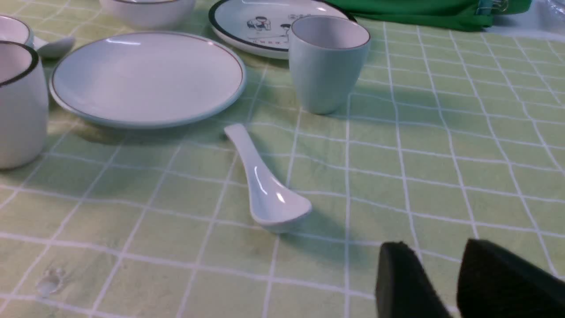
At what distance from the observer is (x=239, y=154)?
1.126 ft

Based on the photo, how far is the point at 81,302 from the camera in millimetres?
233

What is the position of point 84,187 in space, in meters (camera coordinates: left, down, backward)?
(0.153, 0.016, -0.299)

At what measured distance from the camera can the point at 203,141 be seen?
1.154 feet

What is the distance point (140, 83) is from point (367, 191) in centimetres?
24.6

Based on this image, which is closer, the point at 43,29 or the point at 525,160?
the point at 525,160

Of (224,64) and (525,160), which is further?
(224,64)

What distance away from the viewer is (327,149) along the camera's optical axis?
0.362 metres

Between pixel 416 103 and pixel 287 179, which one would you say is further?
pixel 416 103

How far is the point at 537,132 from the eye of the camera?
41.6 cm

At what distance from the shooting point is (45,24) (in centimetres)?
49.0

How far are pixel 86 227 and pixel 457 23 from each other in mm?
566

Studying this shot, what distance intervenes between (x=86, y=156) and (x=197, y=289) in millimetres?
157

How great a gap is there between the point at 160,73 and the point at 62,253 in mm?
221

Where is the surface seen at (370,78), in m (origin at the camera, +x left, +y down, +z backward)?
(-0.093, -0.102, -0.467)

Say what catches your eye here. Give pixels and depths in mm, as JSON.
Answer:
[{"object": "spoon", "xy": [265, 186], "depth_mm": 309}]

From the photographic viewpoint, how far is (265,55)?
458 millimetres

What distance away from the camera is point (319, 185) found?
324 millimetres
